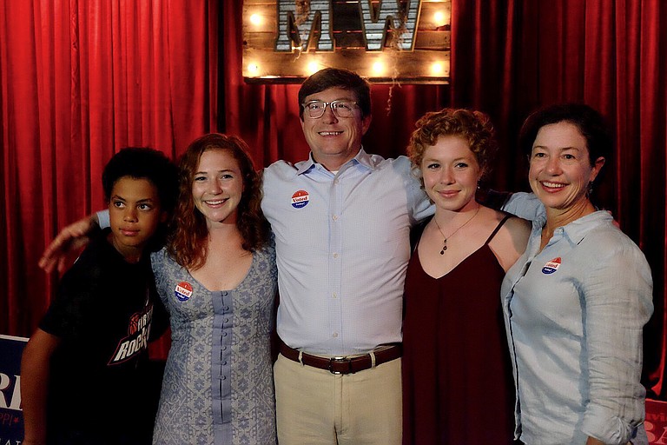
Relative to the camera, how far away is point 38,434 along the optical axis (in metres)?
1.74

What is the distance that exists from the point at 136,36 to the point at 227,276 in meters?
2.38

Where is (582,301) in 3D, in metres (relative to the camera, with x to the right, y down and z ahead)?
(0.63, 0.20, 1.39)

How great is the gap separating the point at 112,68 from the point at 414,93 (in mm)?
2015

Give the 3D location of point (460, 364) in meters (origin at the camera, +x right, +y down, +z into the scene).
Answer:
(0.41, 0.46, 1.77)

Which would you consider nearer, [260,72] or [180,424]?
[180,424]

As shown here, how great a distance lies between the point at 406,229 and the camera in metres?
2.03

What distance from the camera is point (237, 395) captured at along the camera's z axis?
1909 millimetres

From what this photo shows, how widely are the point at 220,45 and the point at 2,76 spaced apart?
158 centimetres

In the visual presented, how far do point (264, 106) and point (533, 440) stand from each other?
2.65 meters

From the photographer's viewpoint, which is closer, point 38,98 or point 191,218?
point 191,218

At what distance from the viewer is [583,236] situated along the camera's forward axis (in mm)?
1442

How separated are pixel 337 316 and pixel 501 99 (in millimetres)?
2008

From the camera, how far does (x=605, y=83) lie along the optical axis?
315cm

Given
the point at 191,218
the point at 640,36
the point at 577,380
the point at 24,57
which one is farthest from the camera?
the point at 24,57

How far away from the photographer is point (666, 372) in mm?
3271

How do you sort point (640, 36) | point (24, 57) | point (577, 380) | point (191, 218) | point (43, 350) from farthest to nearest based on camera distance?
point (24, 57) > point (640, 36) > point (191, 218) > point (43, 350) > point (577, 380)

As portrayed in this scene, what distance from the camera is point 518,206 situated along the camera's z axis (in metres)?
2.01

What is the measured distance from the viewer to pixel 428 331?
1801 millimetres

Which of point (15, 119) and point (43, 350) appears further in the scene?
point (15, 119)

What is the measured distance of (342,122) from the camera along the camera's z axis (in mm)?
2082

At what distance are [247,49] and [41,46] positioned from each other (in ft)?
4.97

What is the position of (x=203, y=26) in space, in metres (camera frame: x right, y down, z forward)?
(-0.83, -1.25, 3.50)
